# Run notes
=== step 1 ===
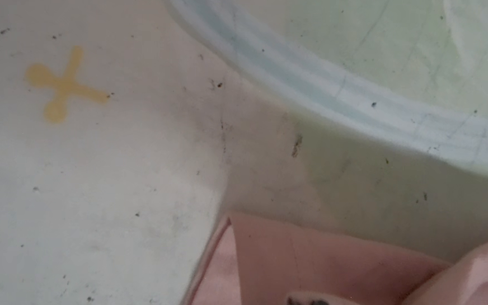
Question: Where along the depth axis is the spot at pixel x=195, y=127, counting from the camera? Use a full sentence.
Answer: The spot at pixel x=195, y=127 lies at roughly 13.8 centimeters from the camera.

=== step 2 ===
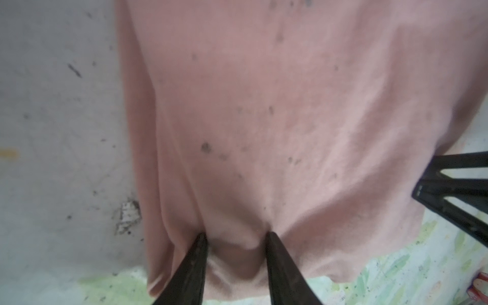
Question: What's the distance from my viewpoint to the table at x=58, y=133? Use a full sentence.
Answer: The estimated depth of the table at x=58, y=133 from the camera is 6.6 centimeters.

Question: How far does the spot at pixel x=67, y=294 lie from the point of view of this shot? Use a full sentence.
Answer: The photo places the spot at pixel x=67, y=294 at a depth of 8.2 centimeters.

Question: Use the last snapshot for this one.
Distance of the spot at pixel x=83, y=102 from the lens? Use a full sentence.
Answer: The photo places the spot at pixel x=83, y=102 at a depth of 6.7 centimeters.

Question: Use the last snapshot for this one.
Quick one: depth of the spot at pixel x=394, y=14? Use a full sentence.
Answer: From the look of it, the spot at pixel x=394, y=14 is 8.0 centimeters from the camera.

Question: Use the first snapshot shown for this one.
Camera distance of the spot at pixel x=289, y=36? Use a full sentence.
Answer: Measured from the camera, the spot at pixel x=289, y=36 is 13.3 centimeters away.

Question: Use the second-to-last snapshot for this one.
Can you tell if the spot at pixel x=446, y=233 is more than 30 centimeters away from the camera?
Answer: No

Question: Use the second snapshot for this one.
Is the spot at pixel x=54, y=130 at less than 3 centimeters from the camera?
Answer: No

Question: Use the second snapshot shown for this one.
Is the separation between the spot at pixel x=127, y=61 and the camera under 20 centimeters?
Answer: Yes

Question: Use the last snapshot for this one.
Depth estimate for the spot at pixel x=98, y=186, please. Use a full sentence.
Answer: The camera is separated from the spot at pixel x=98, y=186 by 7.5 centimeters.

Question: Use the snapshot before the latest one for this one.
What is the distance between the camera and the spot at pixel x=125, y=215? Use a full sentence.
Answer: The spot at pixel x=125, y=215 lies at roughly 14.2 centimeters from the camera.

